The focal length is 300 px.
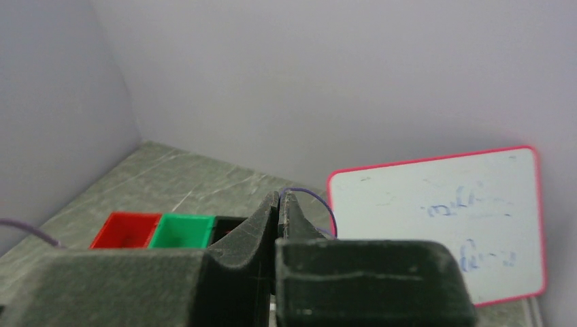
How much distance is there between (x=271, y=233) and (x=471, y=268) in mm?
611

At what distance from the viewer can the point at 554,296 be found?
59.9 centimetres

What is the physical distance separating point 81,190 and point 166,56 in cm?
46.0

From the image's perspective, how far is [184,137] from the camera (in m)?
0.94

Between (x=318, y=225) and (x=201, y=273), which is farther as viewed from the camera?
(x=318, y=225)

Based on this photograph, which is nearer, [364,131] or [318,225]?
[364,131]

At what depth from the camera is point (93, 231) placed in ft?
2.38

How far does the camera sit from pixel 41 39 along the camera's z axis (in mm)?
666

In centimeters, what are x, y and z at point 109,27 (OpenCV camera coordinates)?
(-49.9, -36.2, 78.9)

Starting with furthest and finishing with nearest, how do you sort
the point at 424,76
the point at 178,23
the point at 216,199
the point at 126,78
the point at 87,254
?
the point at 126,78 > the point at 216,199 > the point at 178,23 > the point at 424,76 > the point at 87,254

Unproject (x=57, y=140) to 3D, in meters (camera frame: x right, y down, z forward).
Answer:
(-0.609, -0.055, 0.752)

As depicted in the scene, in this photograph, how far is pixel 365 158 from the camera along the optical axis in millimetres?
725

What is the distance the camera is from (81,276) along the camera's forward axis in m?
0.03

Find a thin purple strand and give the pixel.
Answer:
(320, 199)

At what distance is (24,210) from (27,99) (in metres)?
0.27

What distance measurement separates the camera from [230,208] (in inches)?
30.84

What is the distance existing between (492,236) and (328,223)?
13.72 inches

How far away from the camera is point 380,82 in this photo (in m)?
0.60
